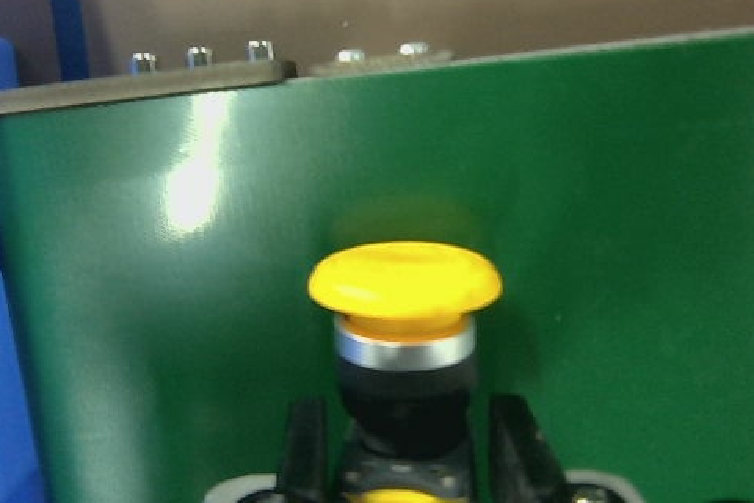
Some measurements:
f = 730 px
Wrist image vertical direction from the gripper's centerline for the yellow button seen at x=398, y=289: up
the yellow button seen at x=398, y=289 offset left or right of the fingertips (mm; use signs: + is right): -3
